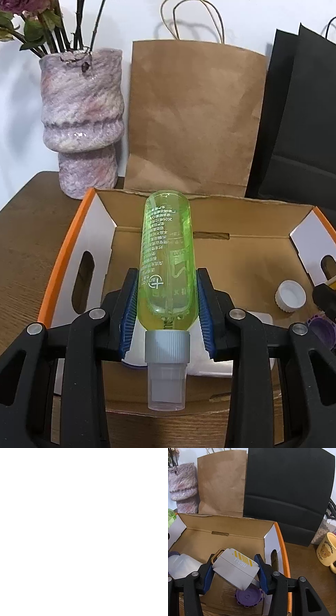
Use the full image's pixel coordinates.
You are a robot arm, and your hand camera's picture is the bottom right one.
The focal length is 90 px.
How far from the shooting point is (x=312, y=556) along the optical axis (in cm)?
26.0

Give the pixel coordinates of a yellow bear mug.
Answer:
(331, 551)

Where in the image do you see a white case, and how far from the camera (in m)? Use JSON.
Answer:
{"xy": [237, 567], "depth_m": 0.085}

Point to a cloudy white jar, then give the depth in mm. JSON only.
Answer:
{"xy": [181, 567], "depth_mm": 133}

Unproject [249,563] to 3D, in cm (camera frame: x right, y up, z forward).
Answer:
(-0.2, -3.1, 9.0)

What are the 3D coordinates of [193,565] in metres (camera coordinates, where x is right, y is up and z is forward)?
(-0.109, -0.065, 0.143)

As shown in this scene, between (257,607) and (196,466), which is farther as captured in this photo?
(196,466)

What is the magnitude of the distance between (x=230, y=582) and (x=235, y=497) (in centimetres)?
26.1

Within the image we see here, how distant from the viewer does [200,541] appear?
9.73 inches

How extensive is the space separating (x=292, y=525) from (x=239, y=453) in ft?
0.879

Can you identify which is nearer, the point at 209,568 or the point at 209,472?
the point at 209,568

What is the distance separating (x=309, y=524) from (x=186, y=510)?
17.90 inches

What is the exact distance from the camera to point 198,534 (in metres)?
0.266

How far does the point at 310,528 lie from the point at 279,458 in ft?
0.705

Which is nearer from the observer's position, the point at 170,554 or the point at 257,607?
the point at 257,607

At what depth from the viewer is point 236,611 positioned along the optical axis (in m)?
0.128

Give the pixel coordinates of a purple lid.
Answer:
[247, 596]

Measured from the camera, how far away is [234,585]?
7.4 cm

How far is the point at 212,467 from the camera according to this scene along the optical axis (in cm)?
23.7

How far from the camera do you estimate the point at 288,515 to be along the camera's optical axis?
0.818ft

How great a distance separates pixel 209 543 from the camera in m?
0.247
